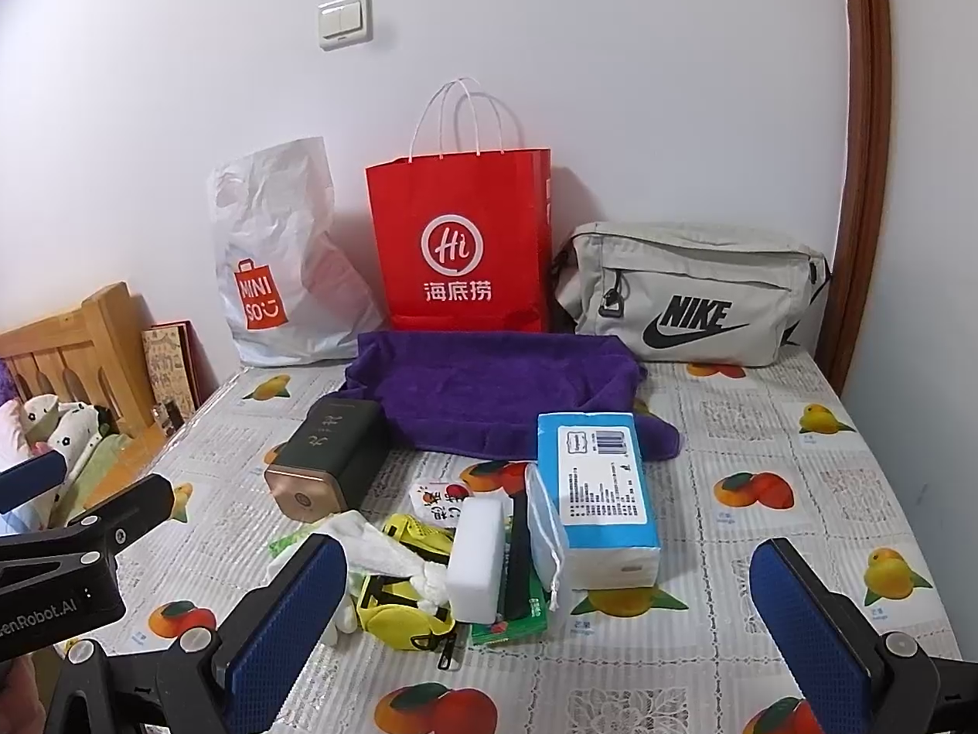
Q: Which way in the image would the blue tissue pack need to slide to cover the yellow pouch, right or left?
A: left
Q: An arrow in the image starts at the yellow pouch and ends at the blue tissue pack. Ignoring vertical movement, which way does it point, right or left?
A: right
